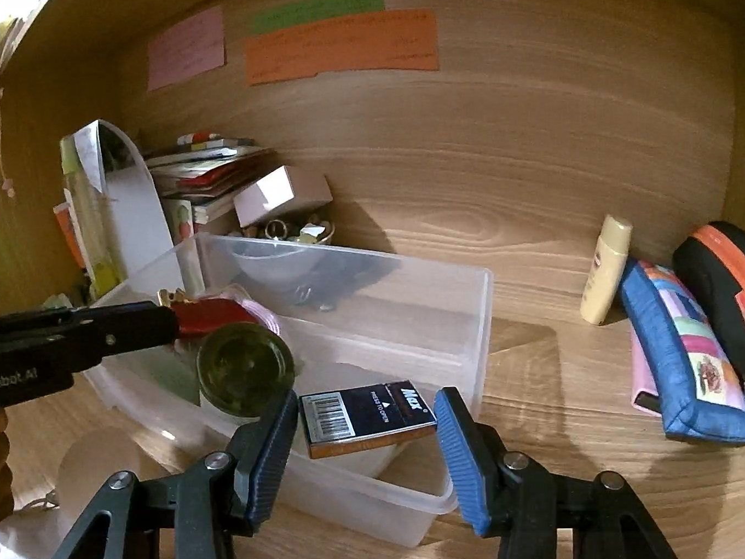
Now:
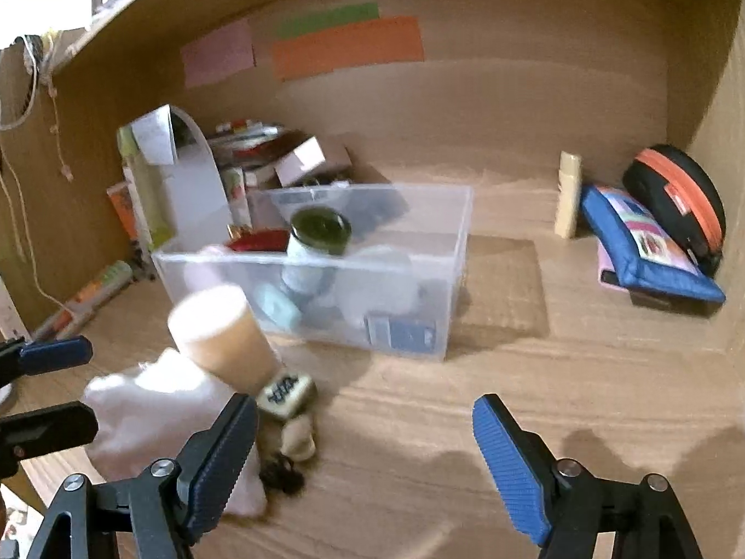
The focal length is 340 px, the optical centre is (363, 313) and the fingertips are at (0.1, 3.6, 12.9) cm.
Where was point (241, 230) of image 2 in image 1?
[170, 298]
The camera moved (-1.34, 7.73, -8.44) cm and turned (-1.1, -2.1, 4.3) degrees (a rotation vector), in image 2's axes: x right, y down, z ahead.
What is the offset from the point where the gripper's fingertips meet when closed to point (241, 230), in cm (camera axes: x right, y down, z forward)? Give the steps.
In image 1: (170, 298)
Lens distortion: too large to triangulate
Depth by eye ≈ 30.9 cm
Right of the camera ≈ -11.9 cm
Down from the camera ≈ -8.1 cm
From the fingertips = (right, down, depth) − fingertips = (-11.9, -8.1, 30.9) − (0.1, 3.6, 12.9) = (-12.0, -11.7, 18.0) cm
Between the fingers? no
